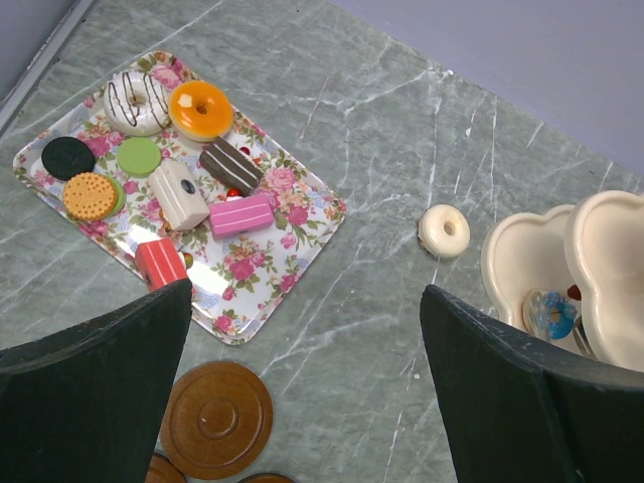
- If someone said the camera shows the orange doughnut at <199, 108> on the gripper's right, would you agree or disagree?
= disagree
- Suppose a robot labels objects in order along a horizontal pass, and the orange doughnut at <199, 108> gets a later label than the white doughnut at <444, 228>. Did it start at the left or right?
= right
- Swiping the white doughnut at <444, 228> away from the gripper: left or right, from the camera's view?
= right
